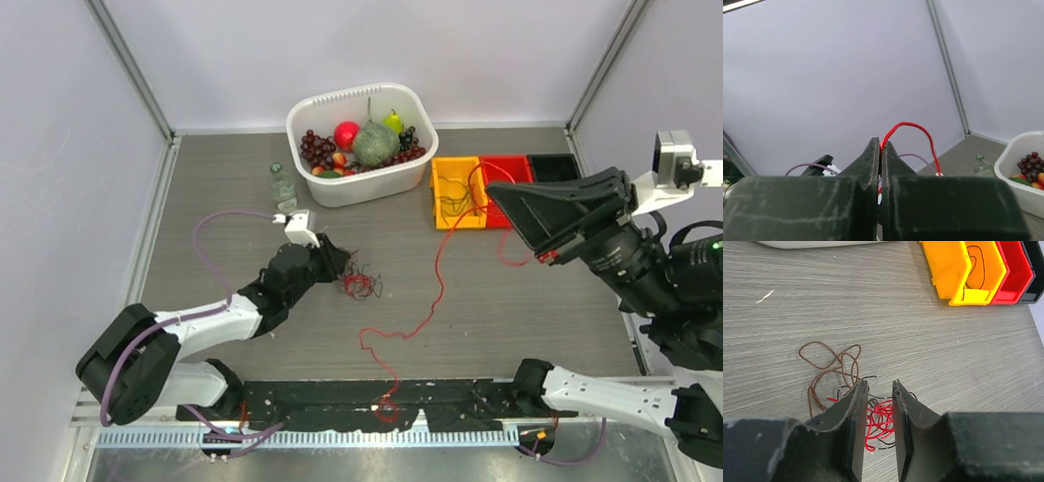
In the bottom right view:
| the yellow bin at (949, 271) left/right of gripper | right |
| axial distance tip to the yellow bin at (949, 271) (mm) | 245 |
